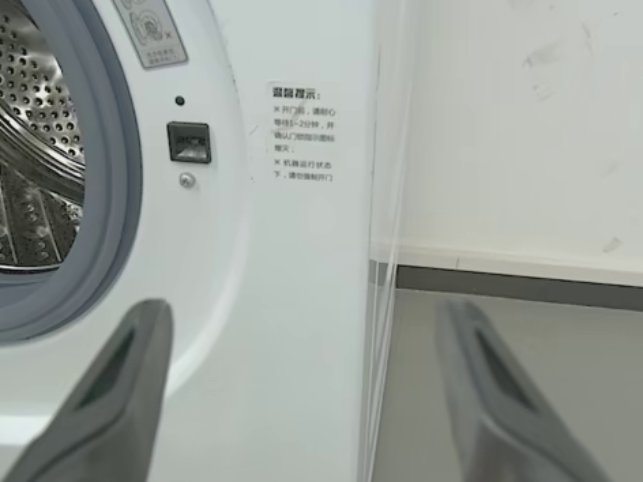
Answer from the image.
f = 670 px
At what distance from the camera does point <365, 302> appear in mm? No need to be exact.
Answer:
~376 mm
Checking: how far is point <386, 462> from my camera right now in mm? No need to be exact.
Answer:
~777 mm
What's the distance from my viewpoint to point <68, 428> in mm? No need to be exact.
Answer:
~82 mm
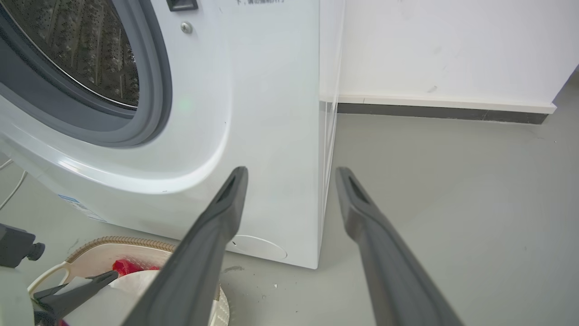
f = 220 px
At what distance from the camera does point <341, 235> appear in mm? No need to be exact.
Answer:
~519 mm
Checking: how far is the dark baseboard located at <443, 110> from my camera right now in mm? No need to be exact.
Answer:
~751 mm
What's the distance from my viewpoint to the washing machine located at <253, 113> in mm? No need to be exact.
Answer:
~191 mm
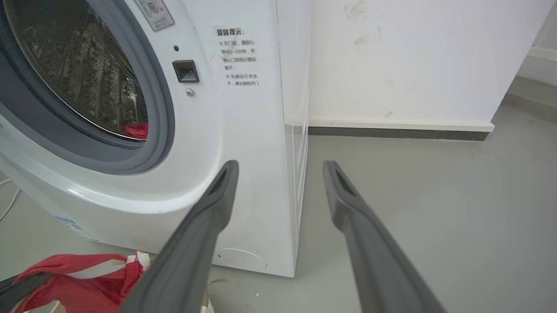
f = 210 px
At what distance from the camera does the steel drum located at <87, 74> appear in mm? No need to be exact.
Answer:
~537 mm
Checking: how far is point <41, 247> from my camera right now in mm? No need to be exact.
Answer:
~609 mm
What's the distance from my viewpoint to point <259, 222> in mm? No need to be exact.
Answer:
~345 mm
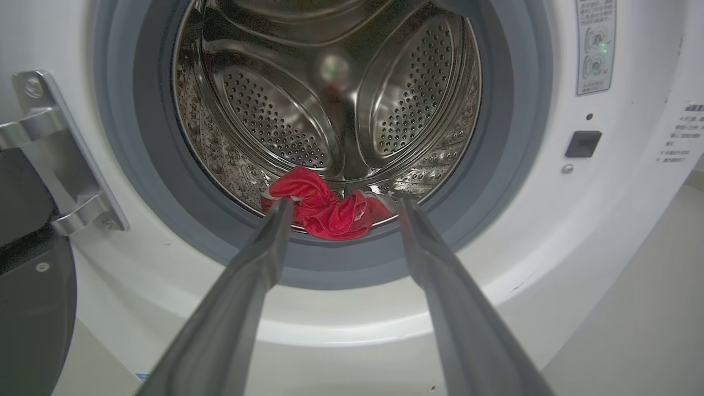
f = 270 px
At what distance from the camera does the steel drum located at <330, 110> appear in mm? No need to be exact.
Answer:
~584 mm
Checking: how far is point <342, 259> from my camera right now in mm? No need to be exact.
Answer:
~310 mm
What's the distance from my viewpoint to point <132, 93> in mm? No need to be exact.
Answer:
~190 mm
